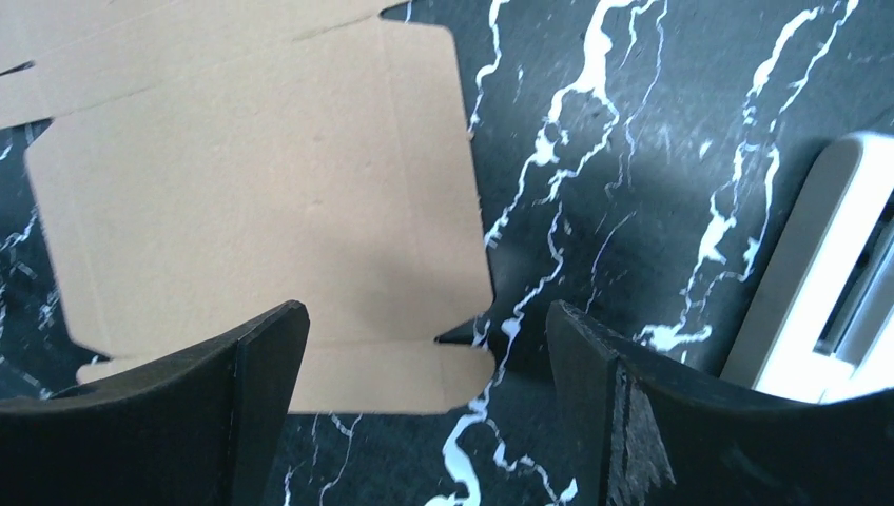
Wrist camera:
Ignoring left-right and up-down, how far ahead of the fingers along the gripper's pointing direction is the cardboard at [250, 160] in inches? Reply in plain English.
Looking down the gripper's axis, the fingertips are behind the cardboard by 3.3 in.
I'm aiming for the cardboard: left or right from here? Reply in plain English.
Relative to the gripper, the cardboard is on the left.
